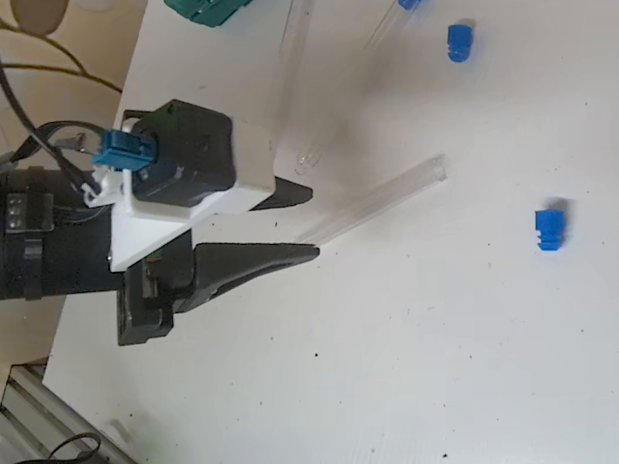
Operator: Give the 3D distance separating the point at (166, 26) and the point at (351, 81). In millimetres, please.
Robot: Roughly 313 mm.
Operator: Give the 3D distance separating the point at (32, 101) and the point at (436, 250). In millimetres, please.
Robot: Roughly 566 mm.
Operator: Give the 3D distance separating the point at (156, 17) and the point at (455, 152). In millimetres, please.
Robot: Roughly 460 mm.
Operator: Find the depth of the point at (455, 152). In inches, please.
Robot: Roughly 14.4 in.
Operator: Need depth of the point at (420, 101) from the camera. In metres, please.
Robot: Roughly 0.395 m.
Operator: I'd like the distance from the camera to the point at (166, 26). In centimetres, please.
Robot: Roughly 68.5 cm.
